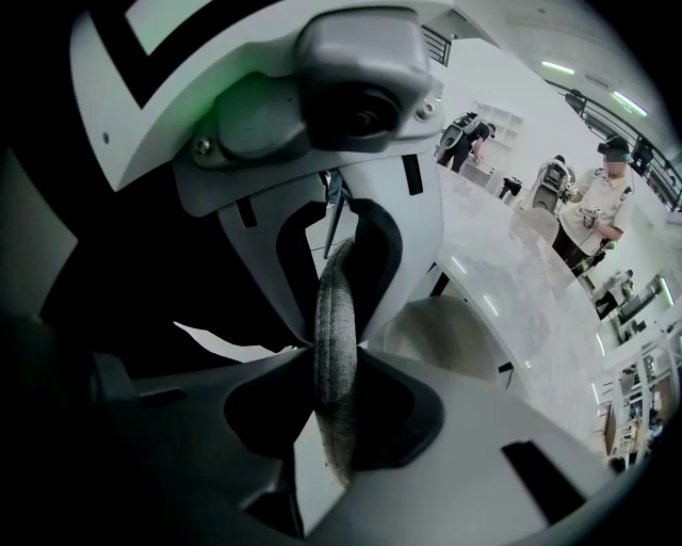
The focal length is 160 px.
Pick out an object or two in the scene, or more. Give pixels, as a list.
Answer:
- person (597, 208)

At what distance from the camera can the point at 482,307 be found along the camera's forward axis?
6.47 inches
